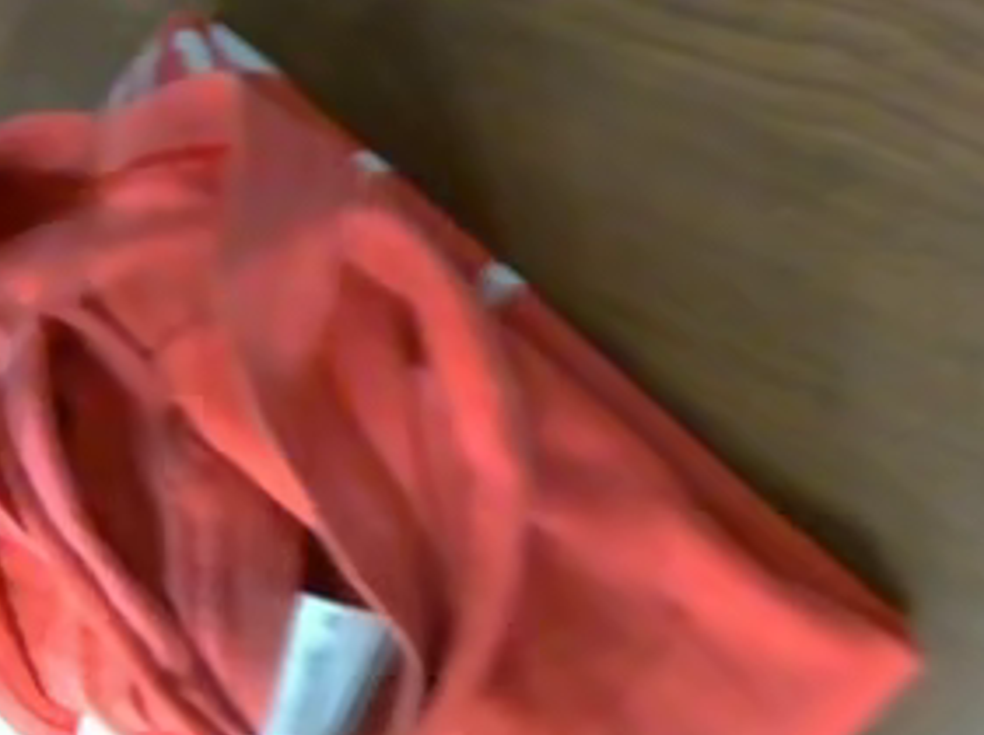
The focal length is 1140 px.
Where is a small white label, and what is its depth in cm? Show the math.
Location: (334, 670)
Opposite edges: (277, 670), (368, 695)
Apparent span = sqrt((368 - 277)^2 + (695 - 670)^2) = 94 px
Physical span: about 2.0 cm
Distance from the camera = focal length * physical span / apparent span = 1140 * 2.0 / 94 = 24.3 cm
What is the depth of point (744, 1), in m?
0.240
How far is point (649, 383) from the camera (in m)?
0.263
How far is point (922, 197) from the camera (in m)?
0.233
